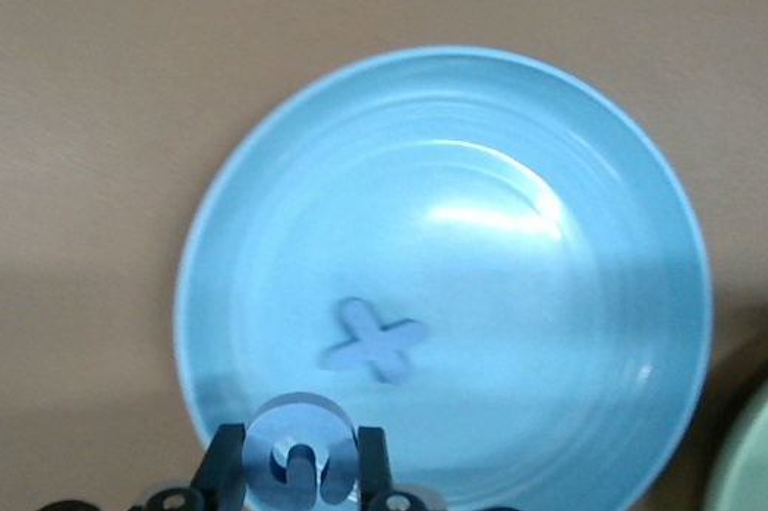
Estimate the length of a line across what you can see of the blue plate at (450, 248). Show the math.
Real size: about 19.5 cm
Edge pixels: (203, 199), (707, 355)
Apparent size = sqrt((707 - 203)^2 + (355 - 199)^2) = 528 px
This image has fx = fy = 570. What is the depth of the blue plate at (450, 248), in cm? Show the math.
Distance = focal length * real size / apparent size = 570 * 19.5 / 528 = 21.1 cm
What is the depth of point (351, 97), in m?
0.203
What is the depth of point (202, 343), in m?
0.203
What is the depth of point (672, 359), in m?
0.219
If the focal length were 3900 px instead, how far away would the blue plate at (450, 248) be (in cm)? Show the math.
Distance = focal length * real size / apparent size = 3900 * 19.5 / 528 = 144.0 cm
